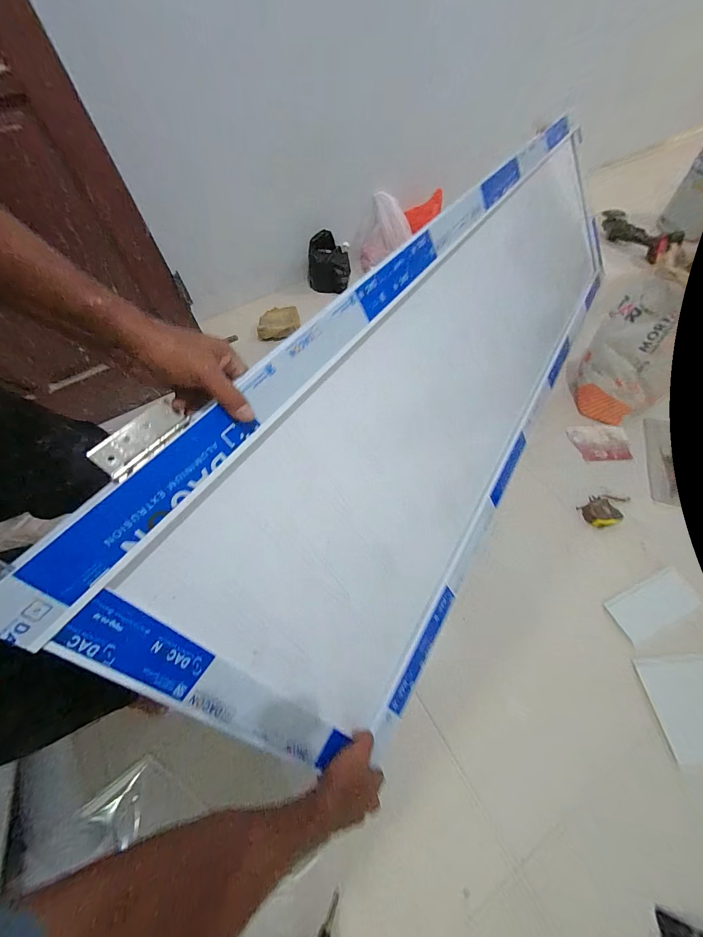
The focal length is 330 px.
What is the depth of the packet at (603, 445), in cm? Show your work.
Edges: (571, 443), (628, 441)
Actual size: about 17.0 cm
Size in pixels = sqrt((628 - 571)^2 + (443 - 441)^2) = 57 px
Depth = focal length * actual size / size in pixels = 330 * 17.0 / 57 = 98.4 cm
